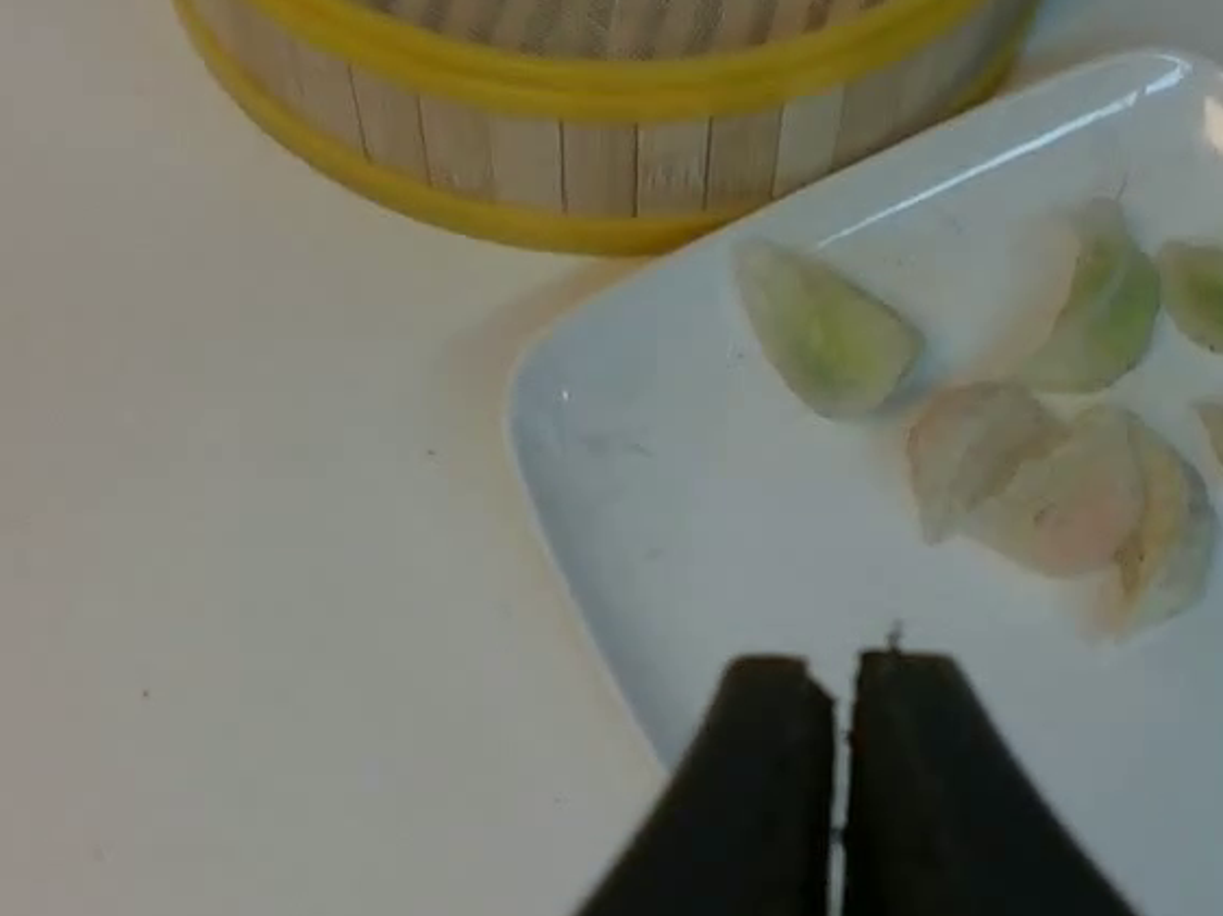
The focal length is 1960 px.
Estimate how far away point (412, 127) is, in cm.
47.8
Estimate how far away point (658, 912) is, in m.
0.085
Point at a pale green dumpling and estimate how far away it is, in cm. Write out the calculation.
Pixel: (841, 344)
Endpoints: (733, 276), (895, 389)
Apparent span = sqrt((895 - 733)^2 + (389 - 276)^2) = 198 px
Actual span: about 5.2 cm
Distance = focal length * actual span / apparent span = 1960 * 5.2 / 198 = 51.5 cm
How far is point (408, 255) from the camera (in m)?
0.508
